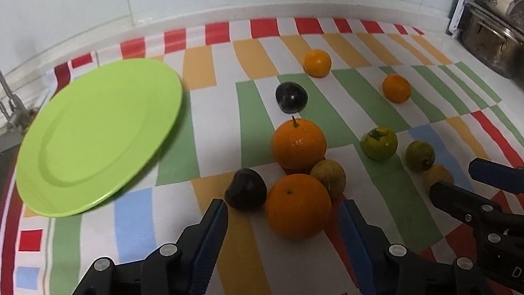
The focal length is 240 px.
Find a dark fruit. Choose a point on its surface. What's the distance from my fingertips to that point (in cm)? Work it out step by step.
Where the fingertips would meet: at (281, 205), depth ≈ 13.1 cm
Dark fruit: at (247, 192), depth ≈ 14.7 cm
Ahead = object depth - fingertip depth = 14.7 - 13.1 = 1.6 cm
Right of the fingertips ≈ -2.2 cm
Down from the fingertips ≈ -0.4 cm
Distance = √(ahead² + right² + down²) = √(1.6² + (-2.2)² + (-0.4)²) = 2.7 cm
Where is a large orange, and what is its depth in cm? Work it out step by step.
Location: (297, 202)
Edge pixels: (265, 210), (330, 202)
Size in the image = √((330 - 265)² + (210 - 202)²) = 65 px
Actual size ≈ 3.9 cm
Distance from the camera = focal length × actual size / size in the image = 240 × 3.9 / 65 = 14.4 cm
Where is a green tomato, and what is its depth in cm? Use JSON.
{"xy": [379, 144], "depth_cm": 18.0}
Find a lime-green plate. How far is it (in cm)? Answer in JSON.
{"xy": [94, 135], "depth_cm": 18.7}
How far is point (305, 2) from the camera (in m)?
0.352
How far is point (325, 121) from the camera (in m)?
0.223
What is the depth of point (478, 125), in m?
0.242
